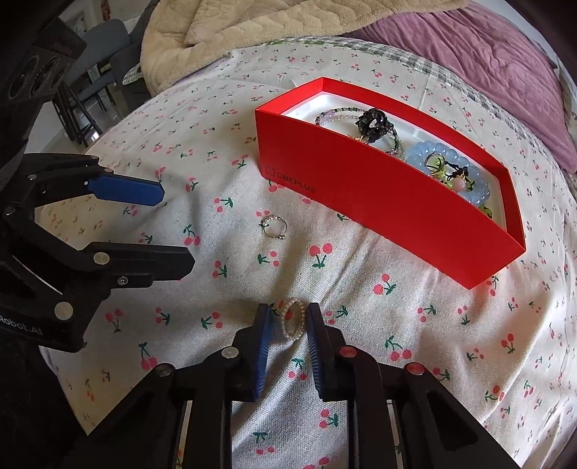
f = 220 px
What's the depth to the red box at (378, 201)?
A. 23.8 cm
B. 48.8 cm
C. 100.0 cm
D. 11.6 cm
D

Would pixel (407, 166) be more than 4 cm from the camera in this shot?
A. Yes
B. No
A

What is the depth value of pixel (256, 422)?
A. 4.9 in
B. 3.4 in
B

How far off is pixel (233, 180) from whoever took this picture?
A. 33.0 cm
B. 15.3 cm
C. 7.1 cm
B

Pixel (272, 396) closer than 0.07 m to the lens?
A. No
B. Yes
A

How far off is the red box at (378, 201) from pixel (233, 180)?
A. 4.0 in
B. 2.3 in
A

